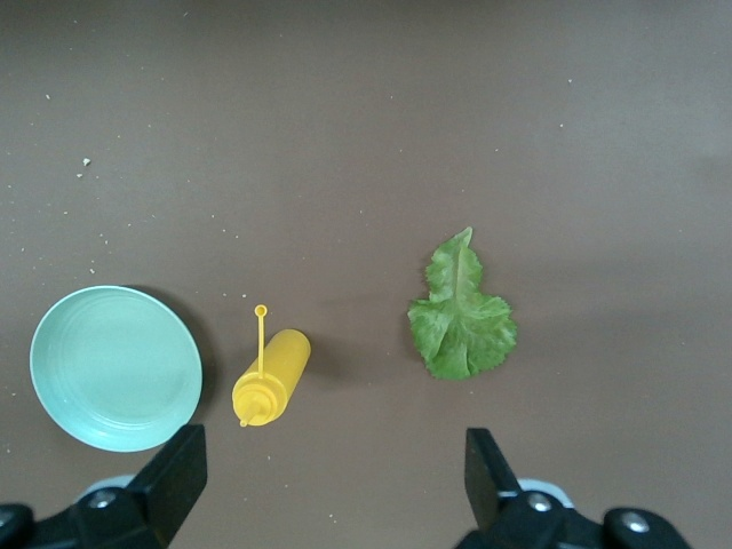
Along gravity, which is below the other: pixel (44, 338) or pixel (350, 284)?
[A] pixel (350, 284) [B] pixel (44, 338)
A
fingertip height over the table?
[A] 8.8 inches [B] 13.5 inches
B
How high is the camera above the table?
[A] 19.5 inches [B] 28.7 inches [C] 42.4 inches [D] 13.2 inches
A
